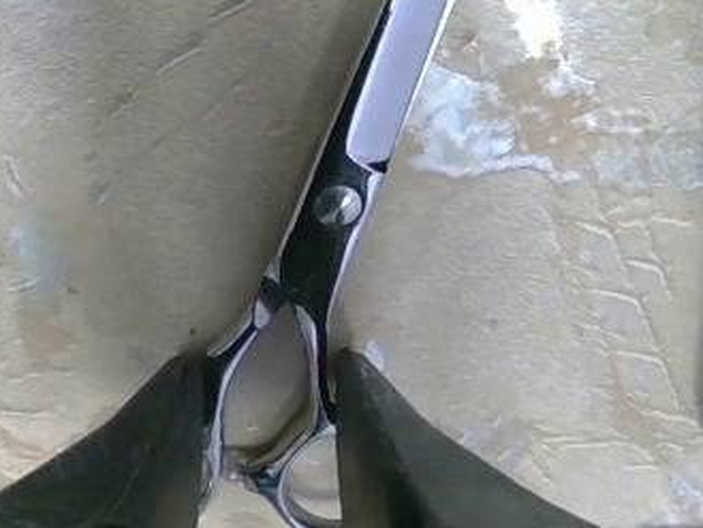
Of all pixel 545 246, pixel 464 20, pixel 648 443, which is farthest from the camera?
pixel 648 443

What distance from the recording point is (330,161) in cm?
12.6

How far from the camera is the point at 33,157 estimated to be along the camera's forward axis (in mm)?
122

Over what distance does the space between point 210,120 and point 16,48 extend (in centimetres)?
2.9

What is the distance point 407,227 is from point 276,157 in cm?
2.5

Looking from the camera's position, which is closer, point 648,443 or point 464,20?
point 464,20

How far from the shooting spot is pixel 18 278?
0.133 meters

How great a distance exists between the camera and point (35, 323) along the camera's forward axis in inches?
5.46

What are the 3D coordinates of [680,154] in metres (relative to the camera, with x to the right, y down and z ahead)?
(0.051, -0.017, 0.135)

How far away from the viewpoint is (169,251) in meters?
0.134

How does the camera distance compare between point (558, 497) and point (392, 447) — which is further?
point (558, 497)

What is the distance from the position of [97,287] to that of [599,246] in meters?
0.084

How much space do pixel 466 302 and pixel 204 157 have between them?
5.2cm

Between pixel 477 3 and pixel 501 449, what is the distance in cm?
9.0

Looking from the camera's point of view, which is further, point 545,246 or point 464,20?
point 545,246

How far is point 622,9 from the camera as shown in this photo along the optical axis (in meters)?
0.120

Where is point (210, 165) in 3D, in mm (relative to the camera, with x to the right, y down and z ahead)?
(-21, -15, 126)

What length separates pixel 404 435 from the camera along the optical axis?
103 mm

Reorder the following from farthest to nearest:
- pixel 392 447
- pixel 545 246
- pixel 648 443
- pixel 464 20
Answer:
pixel 648 443
pixel 545 246
pixel 464 20
pixel 392 447

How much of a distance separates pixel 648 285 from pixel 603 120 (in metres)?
0.034

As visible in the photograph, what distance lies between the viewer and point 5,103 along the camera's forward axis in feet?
0.382

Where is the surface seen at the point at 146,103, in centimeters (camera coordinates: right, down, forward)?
(-3.0, -2.3, 11.9)

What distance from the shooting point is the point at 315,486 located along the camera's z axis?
0.169 m
